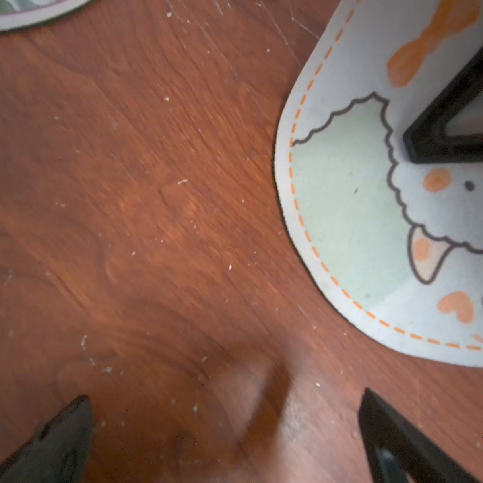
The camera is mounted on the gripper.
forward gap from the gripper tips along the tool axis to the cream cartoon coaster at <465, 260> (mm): 33
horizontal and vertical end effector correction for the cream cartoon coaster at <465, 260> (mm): right by 96, up by 34
